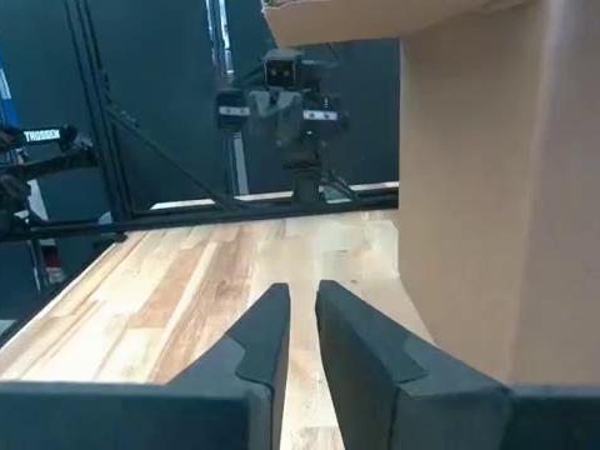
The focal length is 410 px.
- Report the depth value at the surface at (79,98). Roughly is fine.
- ~75 centimetres
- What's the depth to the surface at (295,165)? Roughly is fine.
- ~73 centimetres
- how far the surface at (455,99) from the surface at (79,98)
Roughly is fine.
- ~73 centimetres
